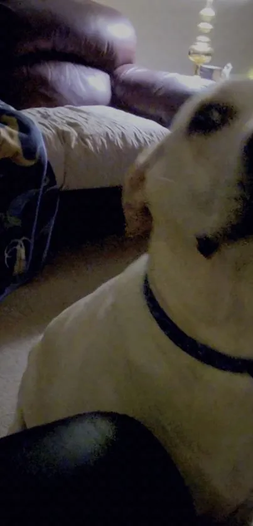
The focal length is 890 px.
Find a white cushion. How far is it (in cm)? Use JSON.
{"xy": [93, 142], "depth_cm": 366.7}
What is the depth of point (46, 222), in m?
3.499
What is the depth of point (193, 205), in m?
1.924
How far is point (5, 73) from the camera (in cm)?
428.9
